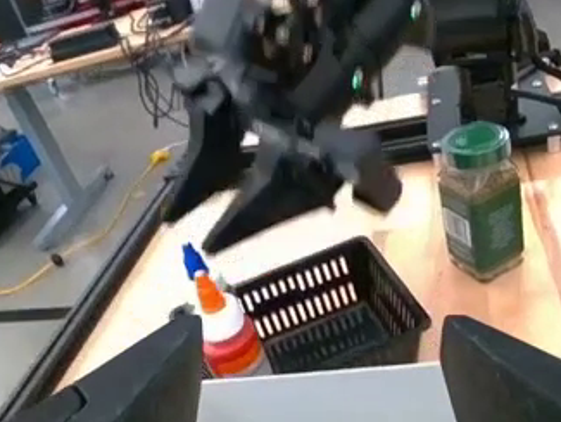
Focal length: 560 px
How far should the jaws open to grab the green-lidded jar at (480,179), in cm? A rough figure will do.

The green-lidded jar at (480,179): about 5 cm.

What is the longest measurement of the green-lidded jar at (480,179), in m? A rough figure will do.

0.11 m, roughly.

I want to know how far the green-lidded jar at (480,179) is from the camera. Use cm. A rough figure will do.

Close to 37 cm.

